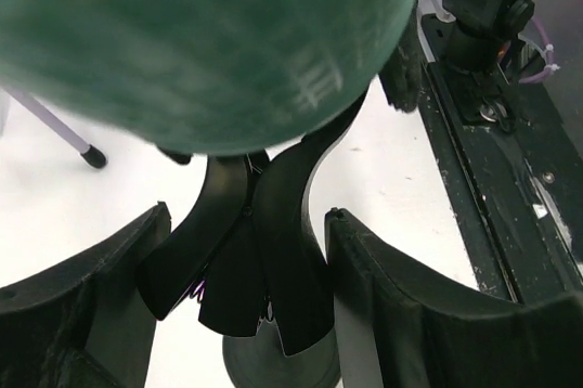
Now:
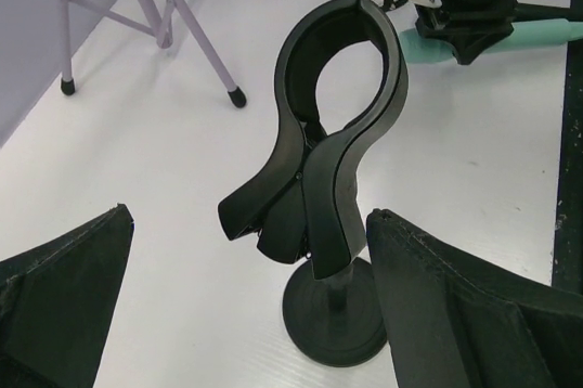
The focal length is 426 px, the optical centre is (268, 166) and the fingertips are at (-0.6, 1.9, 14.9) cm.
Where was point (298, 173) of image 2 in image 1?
[246, 209]
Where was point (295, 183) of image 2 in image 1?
[243, 221]
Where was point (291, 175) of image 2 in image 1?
[237, 211]
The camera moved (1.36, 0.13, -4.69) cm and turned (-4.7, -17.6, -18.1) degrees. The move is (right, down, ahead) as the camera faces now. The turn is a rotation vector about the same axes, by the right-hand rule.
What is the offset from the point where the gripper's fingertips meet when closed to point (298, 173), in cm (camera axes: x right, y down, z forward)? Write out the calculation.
Same point in image 1: (246, 209)
Lens distortion: small
Without the rotation = (246, 209) rotated by (4.7, 17.6, 18.1) degrees = (370, 187)
Parallax in x = 370 − 298 = 72 px
Pixels from centre = 370 − 268 = 102 px
Depth = (focal length × move right − pixels from centre × move ahead) / parallax = (426 × 1.36 − 102 × (-4.69)) / 72 = (579.36 − (-478.38)) / 72 = 1057.74 / 72 = 14.7 cm
Right of the camera = (x − centre x) × depth / focal length = (298 − 268) × 14.7 / 426 = 1.0 cm
Down from the camera = (y − centre y) × depth / focal length = (173 − 166) × 14.7 / 426 = 0.2 cm
Offset = (right, down, depth) − fingertips = (1.0, 0.2, 14.7) − (-0.6, 1.9, 14.9) = (1.6, -1.7, -0.2) cm
Is that point where the fingertips would close? maybe
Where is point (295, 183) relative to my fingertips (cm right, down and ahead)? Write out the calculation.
Same point in image 1: (243, 221)
Lens distortion: small
Without the rotation = (243, 221) rotated by (4.7, 17.6, 18.1) degrees = (363, 197)
Parallax in x = 363 − 295 = 68 px
Pixels from centre = 363 − 268 = 95 px
Depth = (focal length × move right − pixels from centre × move ahead) / parallax = (426 × 1.36 − 95 × (-4.69)) / 68 = (579.36 − (-445.55)) / 68 = 1024.91 / 68 = 15.1 cm
Right of the camera = (x − centre x) × depth / focal length = (295 − 268) × 15.1 / 426 = 1.0 cm
Down from the camera = (y − centre y) × depth / focal length = (183 − 166) × 15.1 / 426 = 0.6 cm
Offset = (right, down, depth) − fingertips = (1.0, 0.6, 15.1) − (-0.6, 1.9, 14.9) = (1.6, -1.3, 0.2) cm
Is that point where the fingertips would close? maybe
